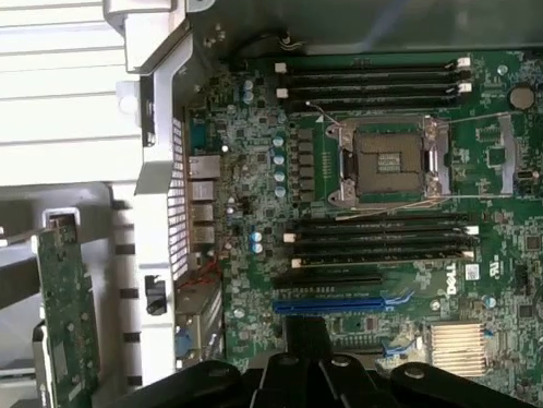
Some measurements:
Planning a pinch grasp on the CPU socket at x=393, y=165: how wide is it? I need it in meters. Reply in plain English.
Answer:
The CPU socket at x=393, y=165 measures 0.085 m across.
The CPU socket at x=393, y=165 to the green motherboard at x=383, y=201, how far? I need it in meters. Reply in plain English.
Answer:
Straight-line distance, the CPU socket at x=393, y=165 to the green motherboard at x=383, y=201: 0.031 m.
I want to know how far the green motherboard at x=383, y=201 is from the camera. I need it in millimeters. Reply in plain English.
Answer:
In this image, the depth of the green motherboard at x=383, y=201 is roughly 355 mm.
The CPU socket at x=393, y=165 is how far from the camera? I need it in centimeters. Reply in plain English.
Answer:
The CPU socket at x=393, y=165 sits 35.5 cm from the camera.
